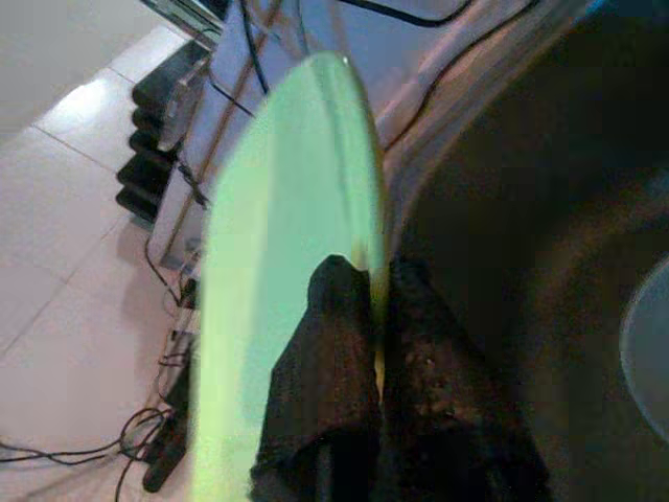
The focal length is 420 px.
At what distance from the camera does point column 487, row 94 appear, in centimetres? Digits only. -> 35.9
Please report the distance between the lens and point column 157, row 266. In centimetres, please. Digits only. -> 90.5
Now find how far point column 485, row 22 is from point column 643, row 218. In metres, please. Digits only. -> 0.225
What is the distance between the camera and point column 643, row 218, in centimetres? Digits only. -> 35.8
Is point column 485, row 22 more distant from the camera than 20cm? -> Yes.
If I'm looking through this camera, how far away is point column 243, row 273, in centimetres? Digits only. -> 20.8
